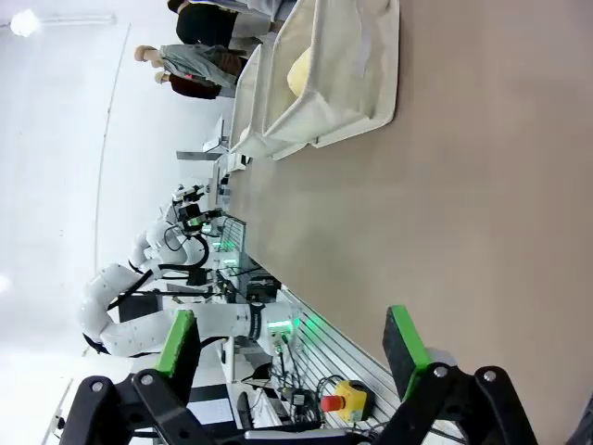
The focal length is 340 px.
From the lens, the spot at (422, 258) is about 362 mm away.
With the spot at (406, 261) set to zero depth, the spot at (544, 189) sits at -169 mm.
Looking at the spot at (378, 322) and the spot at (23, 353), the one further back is the spot at (23, 353).
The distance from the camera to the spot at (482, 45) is 275 mm.
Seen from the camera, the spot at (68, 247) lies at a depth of 4027 mm.
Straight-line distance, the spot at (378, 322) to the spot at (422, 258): 119 mm.
